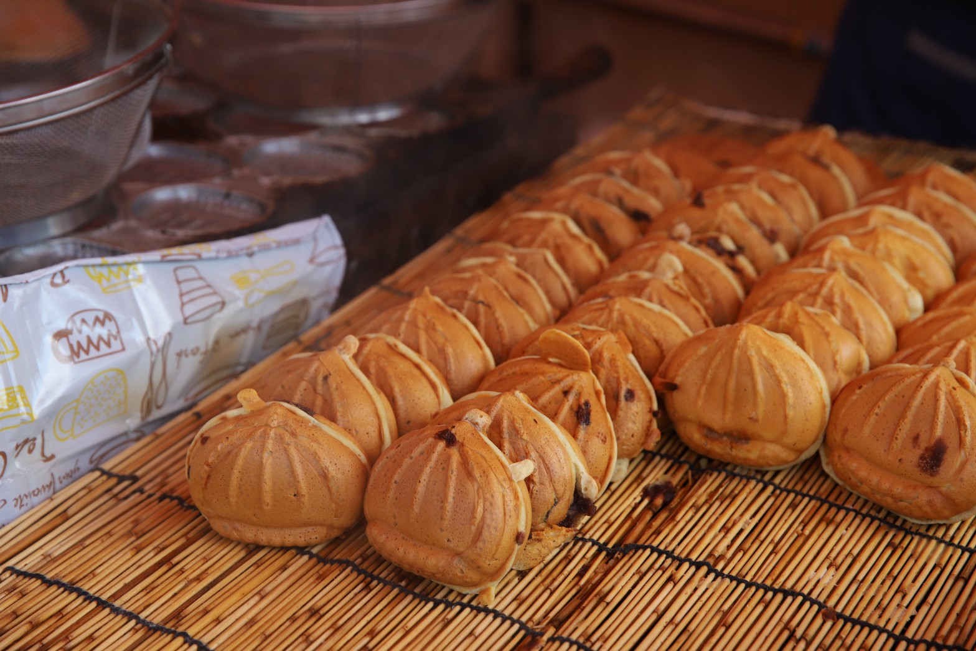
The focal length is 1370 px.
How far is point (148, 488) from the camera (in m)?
0.610
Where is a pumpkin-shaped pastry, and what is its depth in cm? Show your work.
Location: (449, 506)
Edges: (408, 435), (494, 594)
Apparent span = sqrt((494 - 408)**2 + (594 - 435)**2) = 181 px
Actual span ~ 7.0 cm
Depth = focal length * actual span / apparent span = 1370 * 7.0 / 181 = 53.0 cm
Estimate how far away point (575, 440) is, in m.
0.569
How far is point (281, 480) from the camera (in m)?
0.552
